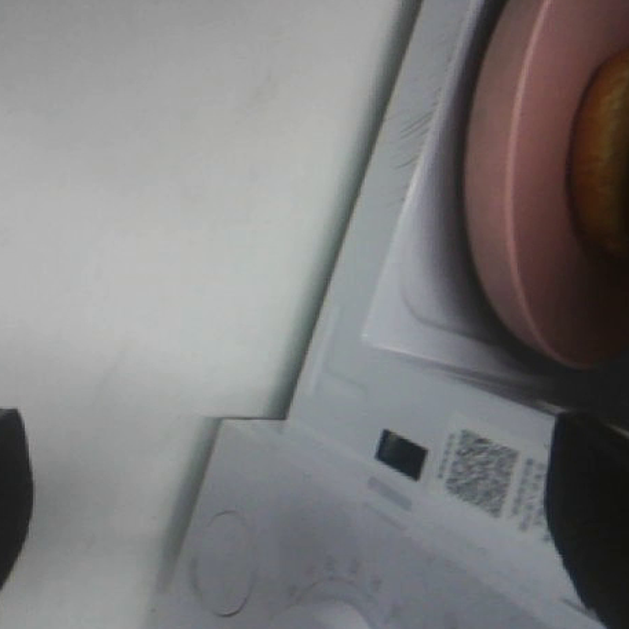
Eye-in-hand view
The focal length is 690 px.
Direction check: does moving the round button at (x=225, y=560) to the pink plate at (x=573, y=307) mean going left or right in the image?

Right

To head to the round button, should the pink plate at (x=573, y=307) move down or up in the image?

Down

